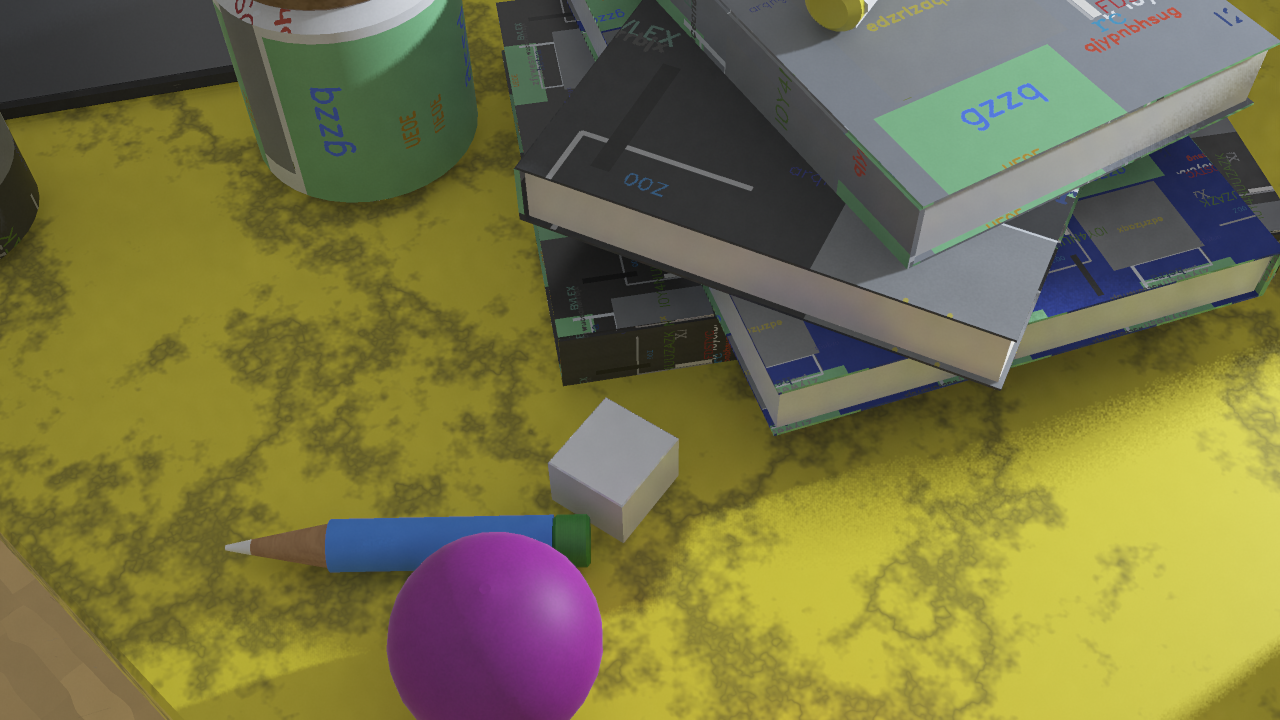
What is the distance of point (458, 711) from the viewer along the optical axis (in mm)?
339

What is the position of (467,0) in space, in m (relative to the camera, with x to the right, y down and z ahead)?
(-0.072, -0.149, 0.572)

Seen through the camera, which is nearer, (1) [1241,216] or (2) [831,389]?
(2) [831,389]

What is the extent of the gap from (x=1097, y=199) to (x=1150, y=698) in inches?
6.06

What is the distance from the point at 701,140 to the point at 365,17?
114 millimetres

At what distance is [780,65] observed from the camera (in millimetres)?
404

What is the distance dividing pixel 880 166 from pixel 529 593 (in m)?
0.150

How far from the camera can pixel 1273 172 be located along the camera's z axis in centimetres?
50.5

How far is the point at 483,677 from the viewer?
1.101ft

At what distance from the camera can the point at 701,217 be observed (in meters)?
0.400

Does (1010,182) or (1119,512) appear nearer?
(1010,182)

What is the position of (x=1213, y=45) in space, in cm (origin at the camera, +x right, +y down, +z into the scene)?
(16.9, -9.3, 40.6)

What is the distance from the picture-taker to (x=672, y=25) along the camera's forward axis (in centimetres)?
45.3

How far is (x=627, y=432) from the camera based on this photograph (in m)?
0.413

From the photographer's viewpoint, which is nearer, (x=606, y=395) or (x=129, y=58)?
(x=606, y=395)

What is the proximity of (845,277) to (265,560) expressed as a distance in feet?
0.626

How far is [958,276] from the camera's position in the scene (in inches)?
15.16
